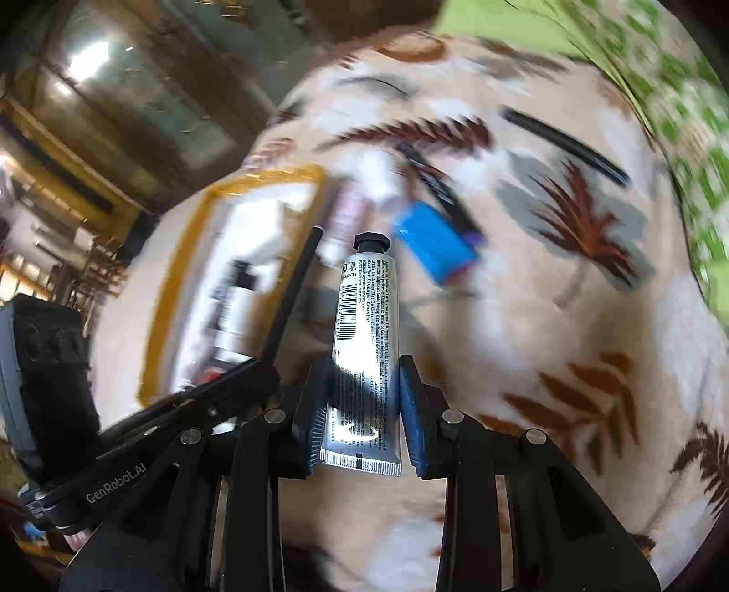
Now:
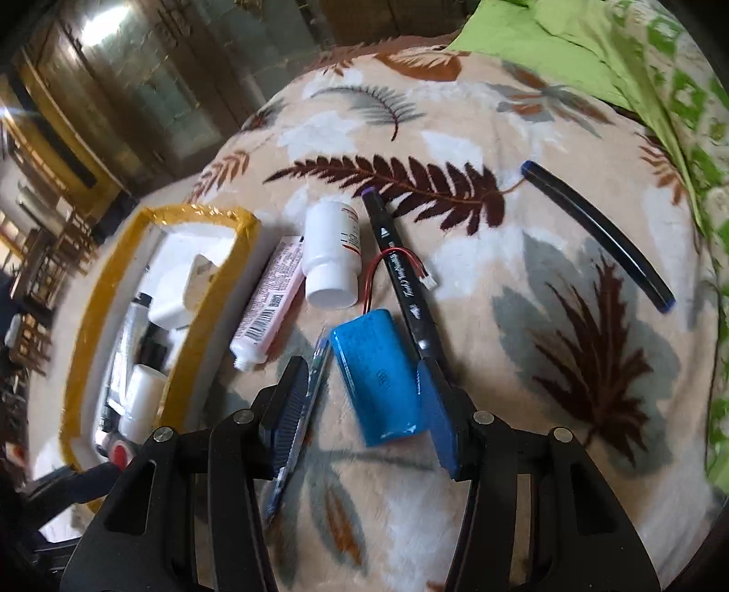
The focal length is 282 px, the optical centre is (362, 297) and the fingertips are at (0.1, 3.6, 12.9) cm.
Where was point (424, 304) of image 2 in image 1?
[454, 197]
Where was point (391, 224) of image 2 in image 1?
[422, 159]
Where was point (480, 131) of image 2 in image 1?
[468, 93]
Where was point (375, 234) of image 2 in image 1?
[412, 166]
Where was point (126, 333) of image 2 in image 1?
[209, 282]
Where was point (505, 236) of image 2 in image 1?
[498, 156]
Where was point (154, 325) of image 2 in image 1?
[244, 263]
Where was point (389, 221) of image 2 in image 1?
[420, 157]
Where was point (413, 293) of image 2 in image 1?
[446, 191]
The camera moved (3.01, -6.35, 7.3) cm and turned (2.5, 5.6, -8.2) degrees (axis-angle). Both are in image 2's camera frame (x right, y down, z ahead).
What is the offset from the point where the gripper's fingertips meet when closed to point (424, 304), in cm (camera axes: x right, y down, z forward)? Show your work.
Same point in image 1: (454, 197)
Lens distortion: too large to triangulate
Estimated depth: about 13.8 cm
Right of the camera = (x - centre x) * depth / focal length = (424 - 362) * 13.8 / 282 = 3.0 cm
Down from the camera = (y - centre y) * depth / focal length = (304 - 297) * 13.8 / 282 = 0.3 cm
From the fingertips = (right, down, depth) - fingertips = (3.0, 0.3, 13.8) - (0.1, 3.6, 12.9) = (2.9, -3.3, 0.9) cm
Between the fingers? no
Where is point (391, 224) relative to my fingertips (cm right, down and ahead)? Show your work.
Same point in image 1: (422, 159)
Lens distortion: too large to triangulate
Estimated depth: about 17.0 cm
Right of the camera: about 1.8 cm
Down from the camera: about -4.6 cm
From the fingertips = (right, down, depth) - fingertips = (1.8, -4.6, 17.0) - (0.1, 3.6, 12.9) = (1.7, -8.2, 4.1) cm
Between the fingers? no
